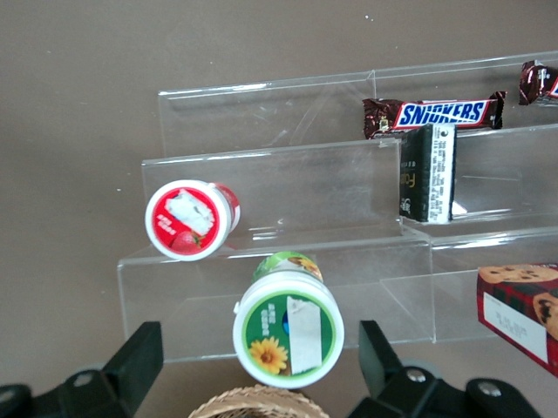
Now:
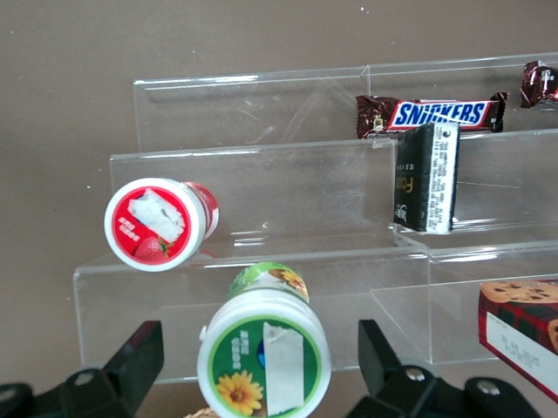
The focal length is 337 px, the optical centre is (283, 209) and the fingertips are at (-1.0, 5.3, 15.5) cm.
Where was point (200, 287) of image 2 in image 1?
[226, 276]
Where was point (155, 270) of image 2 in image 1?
[190, 259]
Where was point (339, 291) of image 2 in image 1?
[350, 276]
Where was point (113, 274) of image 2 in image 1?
[152, 265]
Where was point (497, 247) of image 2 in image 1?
[494, 235]
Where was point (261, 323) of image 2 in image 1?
[285, 297]
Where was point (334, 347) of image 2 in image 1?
[346, 326]
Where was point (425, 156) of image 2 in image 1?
[425, 154]
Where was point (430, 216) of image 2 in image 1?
[431, 208]
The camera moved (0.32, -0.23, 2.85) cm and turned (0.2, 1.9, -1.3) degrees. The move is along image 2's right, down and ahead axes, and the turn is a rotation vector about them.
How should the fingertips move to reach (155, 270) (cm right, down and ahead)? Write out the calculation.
Same point in image 1: (190, 259)
Lens distortion: small
With the camera's turn undone = (190, 259) rotated by (-0.2, -1.9, 1.3) degrees = (177, 258)
Shift in x = 177 − 155 = 22 px
Pixels from centre = 177 − 283 = -106 px
Depth = (focal length × move right − pixels from centre × move ahead) ÷ shift = (337 × 0.32 − (-106) × 2.85) ÷ 22 = (107.84 − (-302.1)) ÷ 22 = 409.94 ÷ 22 = 18.6 cm
Right of the camera = (x − centre x) × depth ÷ focal length = (155 − 283) × 18.6 ÷ 337 = -7.1 cm
Down from the camera = (y − centre y) × depth ÷ focal length = (270 − 209) × 18.6 ÷ 337 = 3.4 cm
Offset = (right, down, depth) − fingertips = (-7.1, 3.4, 18.6) − (-1.0, 5.3, 15.5) = (-6.1, -1.9, 3.1) cm
Would closing now pinch that exact spot? no
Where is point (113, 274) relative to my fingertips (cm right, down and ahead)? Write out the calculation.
Same point in image 1: (152, 265)
Lens distortion: small
With the camera's turn undone = (152, 265) rotated by (-0.2, -1.9, 1.3) degrees = (138, 264)
Shift in x = 138 − 113 = 25 px
Pixels from centre = 138 − 283 = -145 px
Depth = (focal length × move right − pixels from centre × move ahead) ÷ shift = (337 × 0.32 − (-145) × 2.85) ÷ 25 = (107.84 − (-413.25)) ÷ 25 = 521.09 ÷ 25 = 20.8 cm
Right of the camera = (x − centre x) × depth ÷ focal length = (113 − 283) × 20.8 ÷ 337 = -10.5 cm
Down from the camera = (y − centre y) × depth ÷ focal length = (274 − 209) × 20.8 ÷ 337 = 4.0 cm
Offset = (right, down, depth) − fingertips = (-10.5, 4.0, 20.8) − (-1.0, 5.3, 15.5) = (-9.5, -1.3, 5.3) cm
Would closing now pinch that exact spot? no
